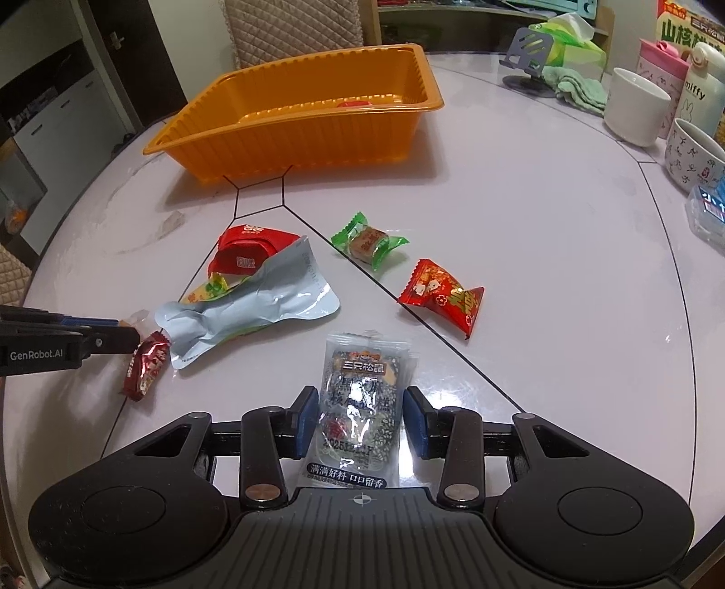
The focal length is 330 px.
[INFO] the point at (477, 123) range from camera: 0.315 m
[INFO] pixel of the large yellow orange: No large yellow orange in this image
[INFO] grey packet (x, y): (358, 408)
